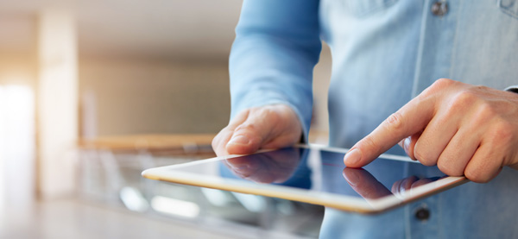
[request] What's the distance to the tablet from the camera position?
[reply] 47.1 centimetres
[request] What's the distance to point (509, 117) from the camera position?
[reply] 51.9 centimetres
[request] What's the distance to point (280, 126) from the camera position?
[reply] 68.7 centimetres
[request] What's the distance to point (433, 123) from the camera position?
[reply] 52.1 centimetres
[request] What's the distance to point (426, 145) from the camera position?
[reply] 52.6 centimetres
